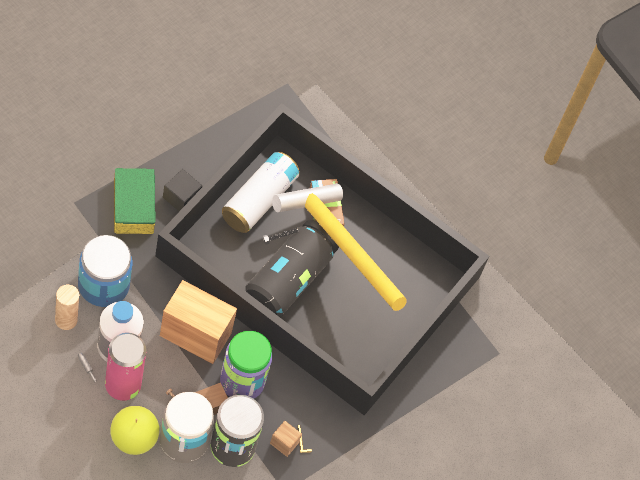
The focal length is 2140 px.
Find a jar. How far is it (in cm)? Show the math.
Pixel: (104, 270)
Edges: (79, 271), (131, 271)
Size in pixels = 131 - 79 = 52 px
Actual size ≈ 7.6 cm
Depth = focal length * actual size / size in pixels = 2140 * 7.6 / 52 = 312.8 cm
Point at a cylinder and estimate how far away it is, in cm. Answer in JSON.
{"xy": [67, 307], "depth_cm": 309.3}
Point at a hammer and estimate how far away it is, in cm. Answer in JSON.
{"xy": [340, 235], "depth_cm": 316.6}
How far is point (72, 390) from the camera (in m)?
3.123
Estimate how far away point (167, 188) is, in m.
3.246
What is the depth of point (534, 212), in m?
4.200
